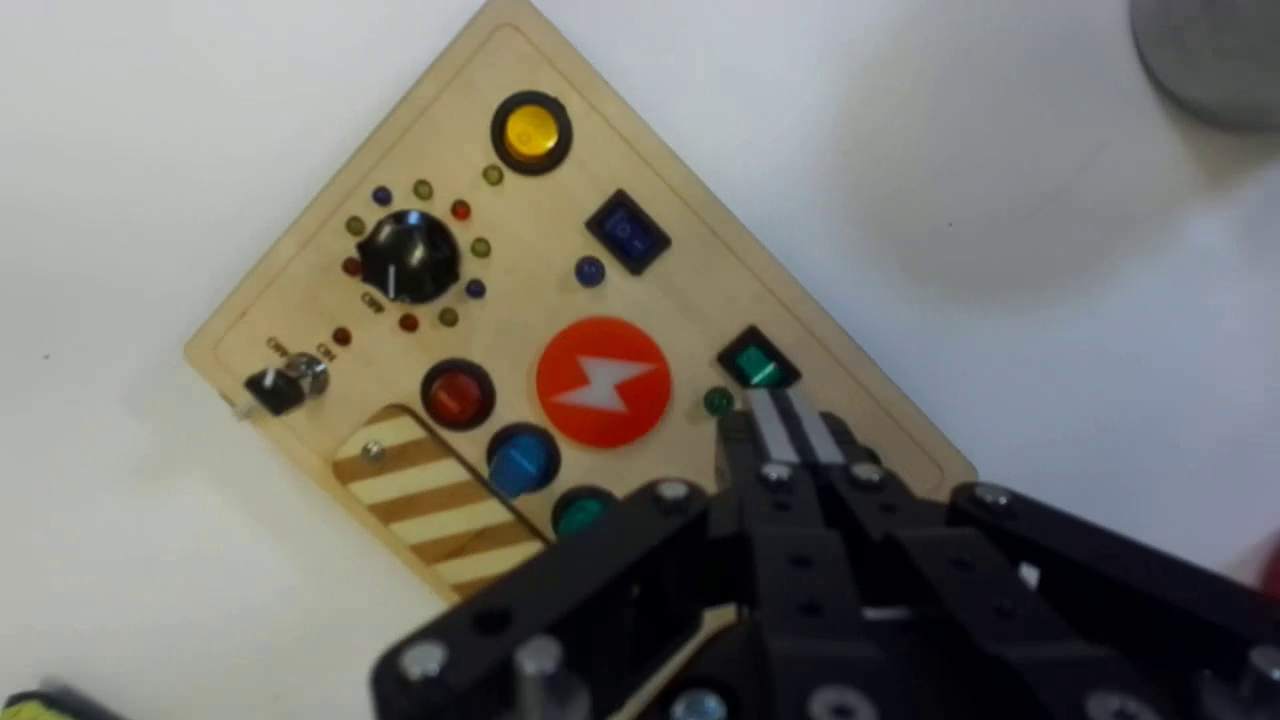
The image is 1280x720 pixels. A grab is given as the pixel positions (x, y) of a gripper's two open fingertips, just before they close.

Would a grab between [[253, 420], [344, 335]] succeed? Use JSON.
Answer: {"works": true}

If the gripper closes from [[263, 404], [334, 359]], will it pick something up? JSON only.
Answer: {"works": true}

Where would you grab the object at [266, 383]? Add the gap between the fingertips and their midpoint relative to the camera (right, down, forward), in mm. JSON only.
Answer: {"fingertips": [[270, 344], [327, 419]], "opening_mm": 27, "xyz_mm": [-101, 6, 216]}

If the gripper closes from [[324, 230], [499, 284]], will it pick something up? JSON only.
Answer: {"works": true}

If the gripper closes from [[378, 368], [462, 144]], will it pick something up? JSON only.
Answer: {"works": true}

